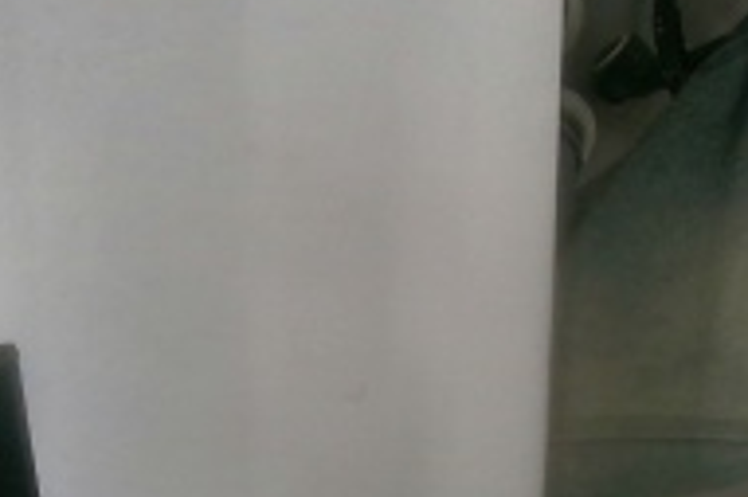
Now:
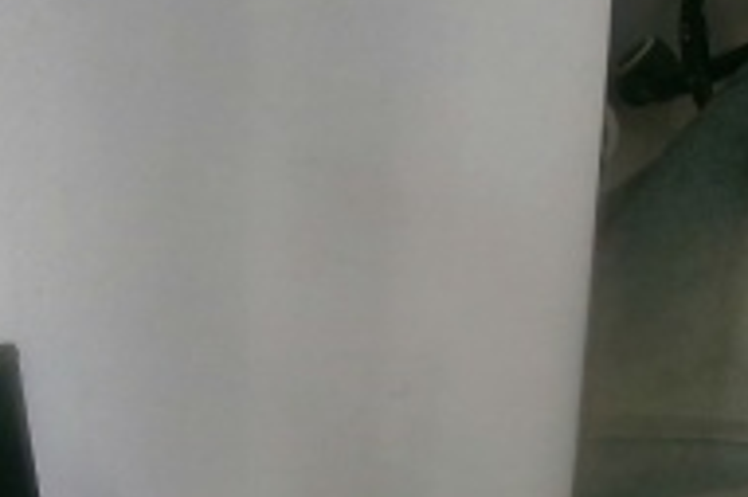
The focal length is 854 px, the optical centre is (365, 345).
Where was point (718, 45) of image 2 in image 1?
[694, 38]
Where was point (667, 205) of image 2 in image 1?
[642, 196]
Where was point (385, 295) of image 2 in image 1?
[337, 292]
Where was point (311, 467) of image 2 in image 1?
[265, 478]
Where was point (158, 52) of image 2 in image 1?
[84, 38]
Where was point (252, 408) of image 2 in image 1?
[200, 417]
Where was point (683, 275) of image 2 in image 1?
[660, 268]
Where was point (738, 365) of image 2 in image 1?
[719, 360]
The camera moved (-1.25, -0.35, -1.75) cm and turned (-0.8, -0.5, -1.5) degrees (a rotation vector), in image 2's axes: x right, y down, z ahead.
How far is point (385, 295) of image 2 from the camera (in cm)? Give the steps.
Same point in image 1: (337, 292)
Lens distortion: small
Without the rotation = (337, 292) rotated by (0.8, 0.5, 1.5) degrees = (346, 279)
Parallax in x = 346 - 385 = -39 px
Pixels from centre = 346 - 365 = -19 px
Depth = (focal length · move right - pixels from centre · move ahead) / parallax = (854 · (-1.25) - (-19) · (-1.75)) / (-39) = (-1067.5 - 33.25) / (-39) = -1100.75 / (-39) = 28.2 cm
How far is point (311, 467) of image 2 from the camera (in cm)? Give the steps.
Same point in image 1: (265, 478)
Lens distortion: small
Without the rotation = (265, 478) rotated by (0.8, 0.5, 1.5) degrees = (269, 463)
Parallax in x = 269 - 311 = -42 px
Pixels from centre = 269 - 365 = -96 px
Depth = (focal length · move right - pixels from centre · move ahead) / parallax = (854 · (-1.25) - (-96) · (-1.75)) / (-42) = (-1067.5 - 168) / (-42) = -1235.5 / (-42) = 29.4 cm
